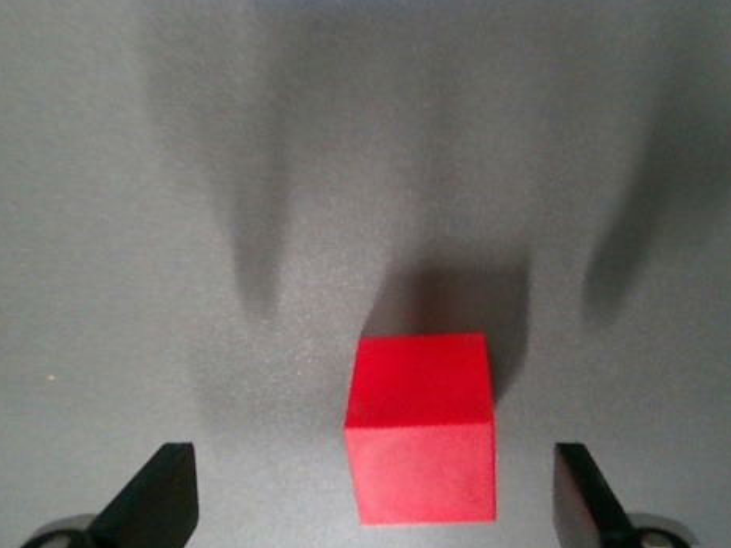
<question>Camera distance of the red cube near column 418, row 425, in mm?</question>
<answer>145</answer>
<question>By what amount is the spot at column 11, row 510 deeper than the spot at column 136, row 241, in mm?</question>
<answer>66</answer>
<question>How much distance separates the camera from the spot at column 188, row 76, in mm?</question>
<answer>144</answer>
